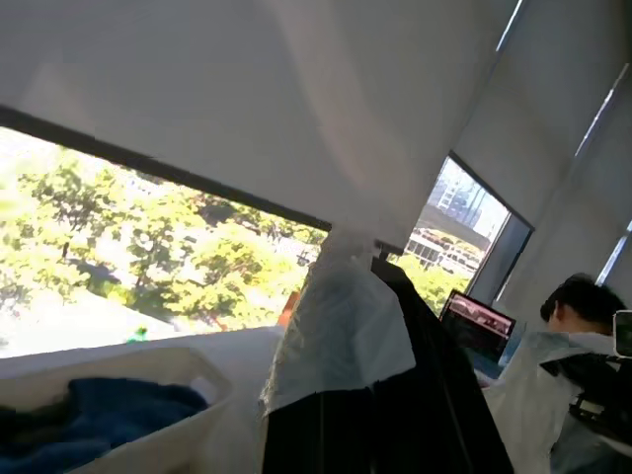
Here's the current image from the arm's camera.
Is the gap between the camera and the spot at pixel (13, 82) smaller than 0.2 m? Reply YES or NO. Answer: NO
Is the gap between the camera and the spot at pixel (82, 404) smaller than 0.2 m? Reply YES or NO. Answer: NO
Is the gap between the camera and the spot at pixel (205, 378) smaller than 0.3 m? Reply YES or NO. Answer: NO
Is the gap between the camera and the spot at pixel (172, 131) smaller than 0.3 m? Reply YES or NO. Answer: NO
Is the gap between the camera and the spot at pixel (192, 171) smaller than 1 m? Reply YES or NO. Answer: YES
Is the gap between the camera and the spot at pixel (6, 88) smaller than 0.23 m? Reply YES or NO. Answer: NO
